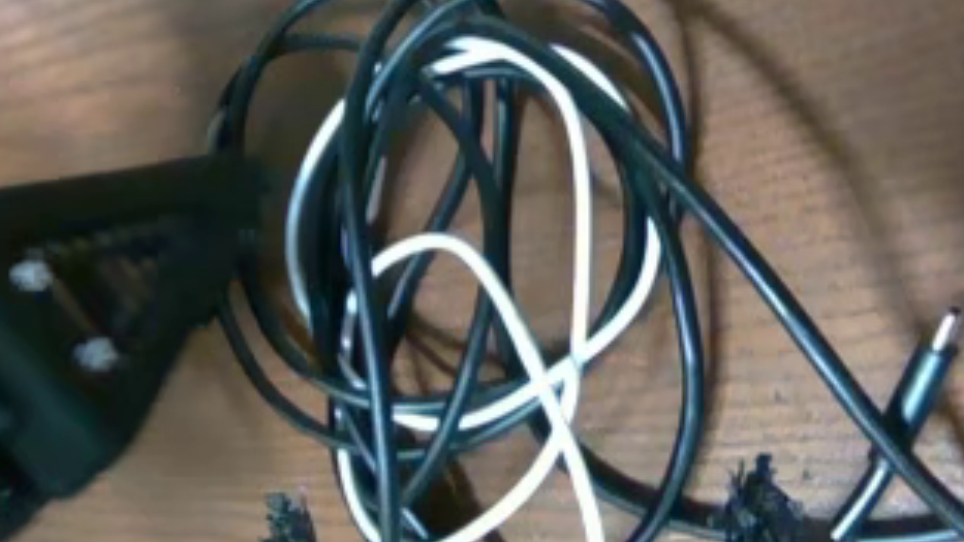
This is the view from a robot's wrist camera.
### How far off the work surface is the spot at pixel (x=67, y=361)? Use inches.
3.3

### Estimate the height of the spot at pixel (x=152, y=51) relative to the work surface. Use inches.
0.0

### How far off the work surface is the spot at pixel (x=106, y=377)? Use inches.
3.0

